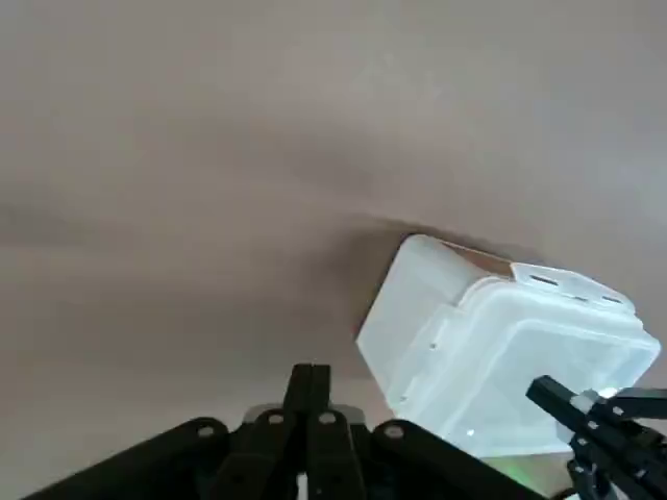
depth check: the box at <490, 344> vs the point at <336, 244>, which is farther The point at <336, 244>.
Please compute the straight-line distance between the box at <490, 344> and the point at <336, 244>. 148 millimetres.
Compare the depth of the point at <32, 470> and the point at <331, 25>; which is closer to the camera? The point at <331, 25>.
I want to know how far the point at <641, 169> is from the camera. 454 millimetres.
By what amount is the point at <270, 350> deeper than the point at <137, 40>? 138 millimetres.
what depth is the point at <418, 231> at 379 millimetres.
